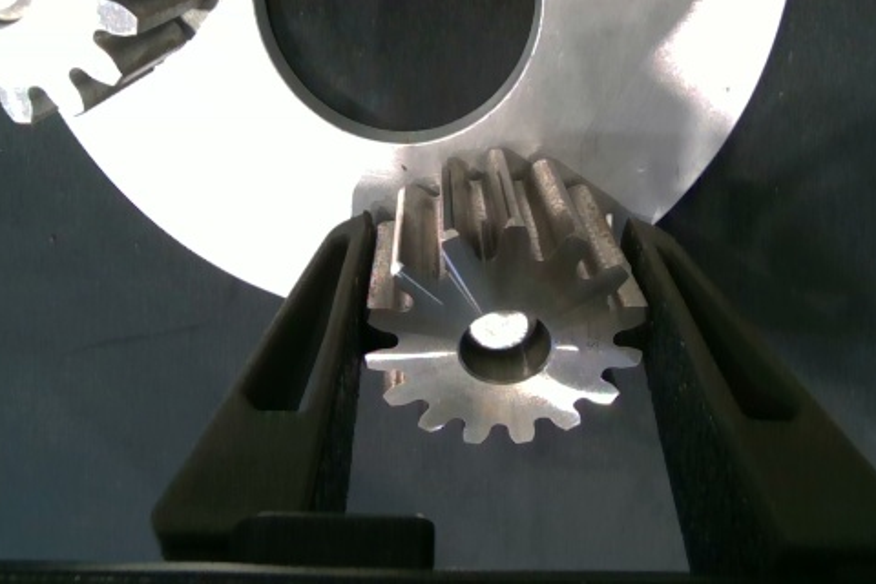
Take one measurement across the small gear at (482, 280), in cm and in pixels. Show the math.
Physical size ≈ 5.0 cm
Edges: (438, 183), (545, 417)
Size in pixels = √((545 − 438)² + (417 − 183)²) = 257 px
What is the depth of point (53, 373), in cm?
15.8
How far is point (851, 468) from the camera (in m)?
0.070
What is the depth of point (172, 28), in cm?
10.2
